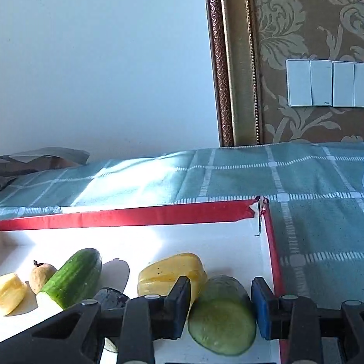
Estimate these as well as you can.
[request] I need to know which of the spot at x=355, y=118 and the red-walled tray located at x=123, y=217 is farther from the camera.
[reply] spot at x=355, y=118
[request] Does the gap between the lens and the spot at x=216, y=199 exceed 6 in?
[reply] yes
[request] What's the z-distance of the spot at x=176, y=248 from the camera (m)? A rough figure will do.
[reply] 0.24
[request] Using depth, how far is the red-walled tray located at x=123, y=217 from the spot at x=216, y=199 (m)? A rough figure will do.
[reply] 0.11
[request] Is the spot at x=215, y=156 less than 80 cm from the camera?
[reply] yes
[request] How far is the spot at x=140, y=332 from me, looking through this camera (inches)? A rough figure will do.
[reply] 3
